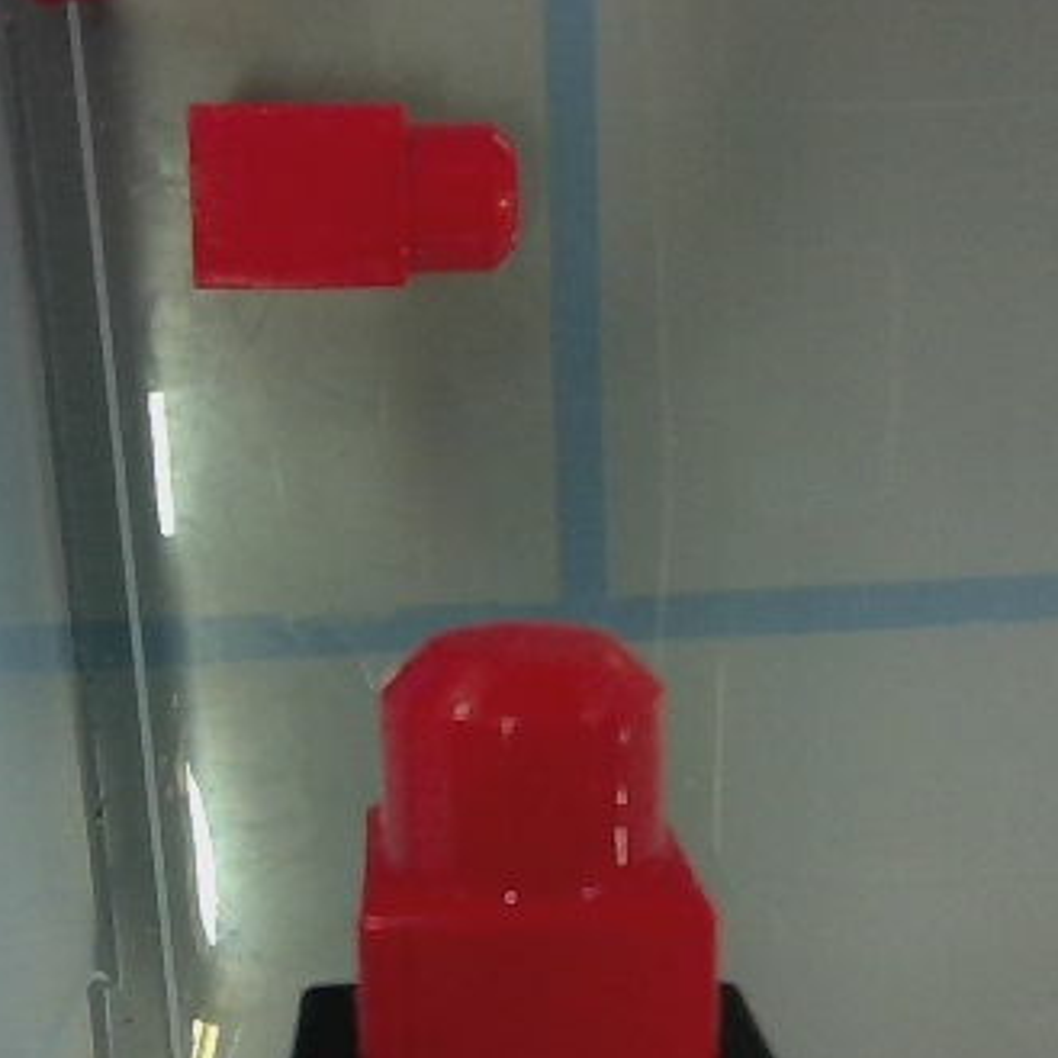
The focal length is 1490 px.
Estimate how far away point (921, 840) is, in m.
0.319
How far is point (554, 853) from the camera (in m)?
0.131
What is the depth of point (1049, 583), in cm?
30.9
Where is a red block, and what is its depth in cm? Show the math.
Location: (535, 911)
Endpoints: (361, 964), (712, 964)
Size in pixels = 712 − 361 = 351 px
Actual size ≈ 3.0 cm
Distance = focal length × actual size / size in pixels = 1490 × 3.0 / 351 = 12.7 cm
